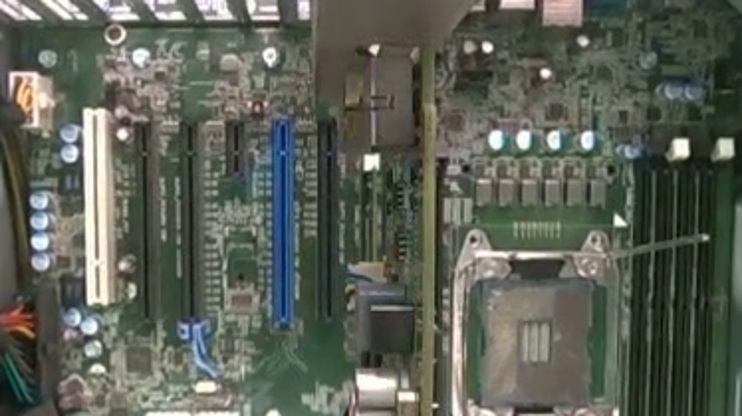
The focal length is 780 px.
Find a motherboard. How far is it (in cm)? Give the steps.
Pixel: (215, 230)
Edges: (59, 286), (723, 290)
Span in pixels = √((723 − 59)² + (290 − 286)²) = 664 px
True span ≈ 30.4 cm
Distance = focal length × true span / span in pixels = 780 × 30.4 / 664 = 35.7 cm
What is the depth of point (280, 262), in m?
0.349
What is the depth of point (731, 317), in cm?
35.7
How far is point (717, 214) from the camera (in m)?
0.355
